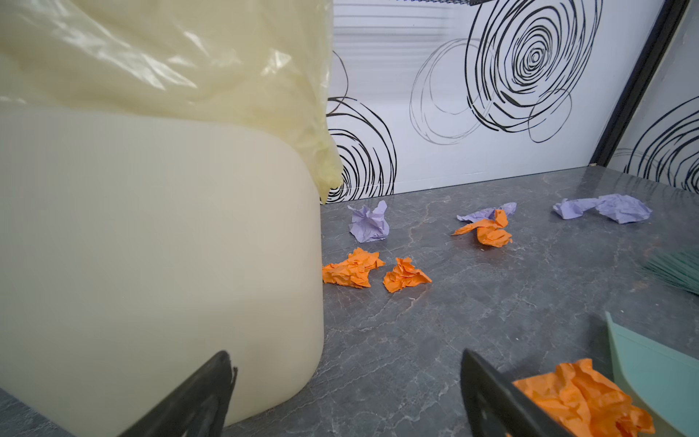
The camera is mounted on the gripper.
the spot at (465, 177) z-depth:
61.6 cm
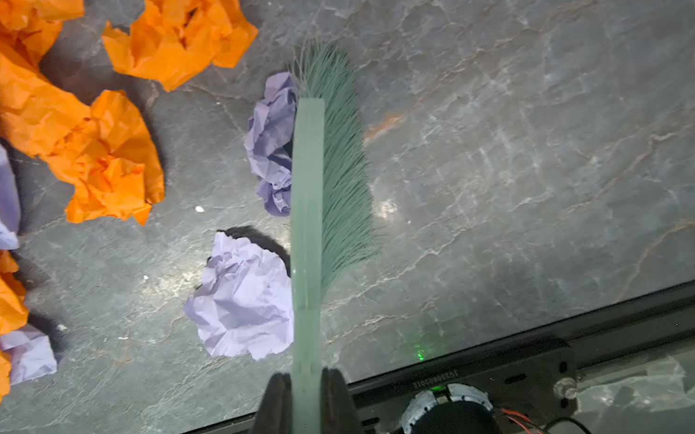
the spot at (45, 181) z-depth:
15.9 cm
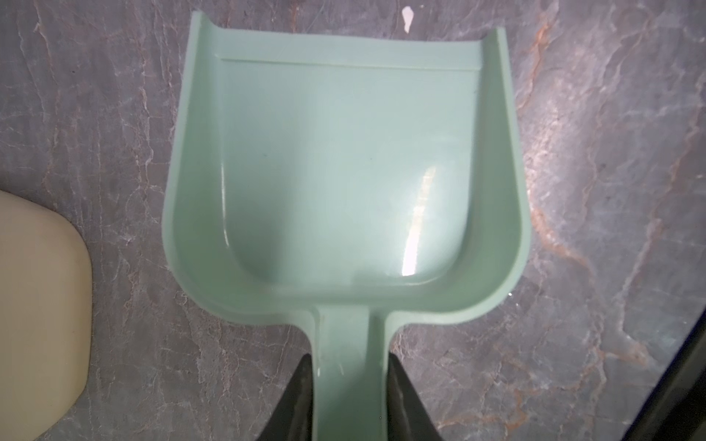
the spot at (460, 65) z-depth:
12.4 cm
